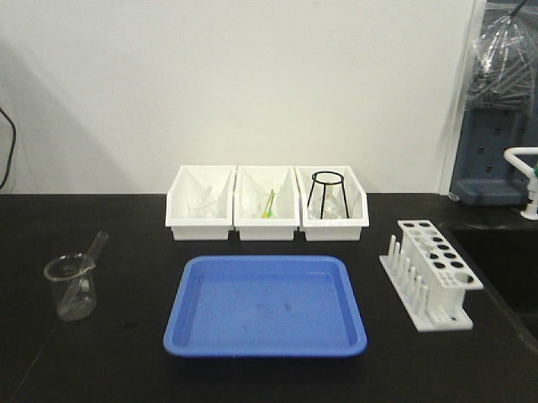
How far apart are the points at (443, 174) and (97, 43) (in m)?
1.026
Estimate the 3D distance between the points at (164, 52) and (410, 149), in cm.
73.2
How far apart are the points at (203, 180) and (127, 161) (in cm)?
24.0
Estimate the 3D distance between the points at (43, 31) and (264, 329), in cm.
92.5
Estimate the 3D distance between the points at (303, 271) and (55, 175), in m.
0.809
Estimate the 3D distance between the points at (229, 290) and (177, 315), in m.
0.132
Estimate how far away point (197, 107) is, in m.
1.130
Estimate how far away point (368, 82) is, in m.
1.115
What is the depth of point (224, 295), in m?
0.819
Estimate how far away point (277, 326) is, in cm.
74.3
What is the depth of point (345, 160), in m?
1.196
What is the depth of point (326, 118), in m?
1.149
